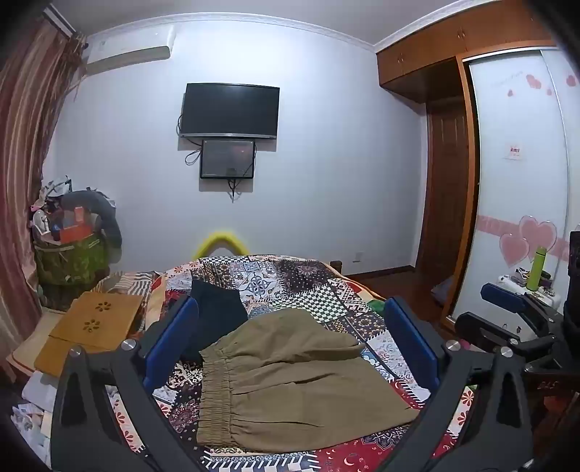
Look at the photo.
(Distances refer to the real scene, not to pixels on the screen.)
Can you measure point (x=409, y=146) to point (x=322, y=134)? Tell me briefly.
Answer:
approx 1.11 m
Which of point (x=195, y=414) and point (x=309, y=51) is at the greater distance from the camera? Tell me briefly.
Answer:
Point (x=309, y=51) is more distant.
need distance point (x=411, y=199) to point (x=382, y=126)
Tell me briefly.
Answer:
Just about 0.89 m.
Please give distance of point (x=195, y=414) from point (x=328, y=88). Tell me briefly.
Answer:
About 2.19 m, straight-line.
distance from camera to point (x=328, y=88)? Tell me briefly.
Answer:
Close to 1.66 m.
